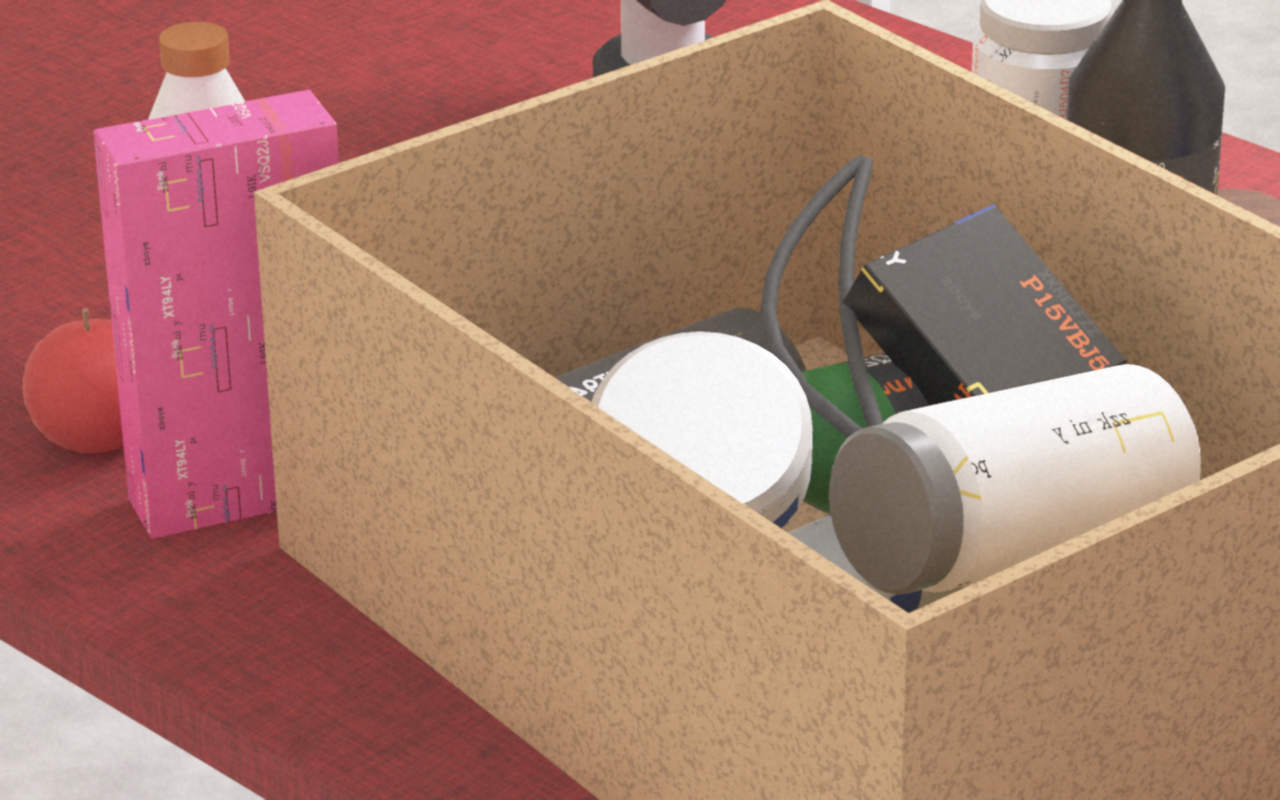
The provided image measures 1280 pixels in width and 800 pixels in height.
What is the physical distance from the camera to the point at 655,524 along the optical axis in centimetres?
130.1

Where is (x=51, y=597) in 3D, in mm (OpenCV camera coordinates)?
(-246, 83, 1524)

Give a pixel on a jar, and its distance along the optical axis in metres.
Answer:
[1006,476], 1.307 metres

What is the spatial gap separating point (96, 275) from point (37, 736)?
873 mm

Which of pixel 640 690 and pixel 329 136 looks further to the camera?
pixel 329 136

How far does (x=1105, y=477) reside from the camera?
4.377ft

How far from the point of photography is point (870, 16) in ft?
6.62

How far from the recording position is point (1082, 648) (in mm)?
1258

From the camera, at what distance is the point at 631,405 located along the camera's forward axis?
1374mm

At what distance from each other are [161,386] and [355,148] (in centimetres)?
38.0

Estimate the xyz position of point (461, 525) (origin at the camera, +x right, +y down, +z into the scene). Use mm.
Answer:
(-69, 49, 1418)

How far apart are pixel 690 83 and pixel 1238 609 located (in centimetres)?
40.0

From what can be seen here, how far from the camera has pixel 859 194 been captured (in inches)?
59.49

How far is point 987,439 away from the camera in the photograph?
4.300 feet

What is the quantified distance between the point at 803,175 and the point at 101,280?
0.35 m

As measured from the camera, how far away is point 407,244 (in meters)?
1.52

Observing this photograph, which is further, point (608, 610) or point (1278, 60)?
point (1278, 60)

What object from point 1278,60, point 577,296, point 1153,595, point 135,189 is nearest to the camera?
point 1153,595
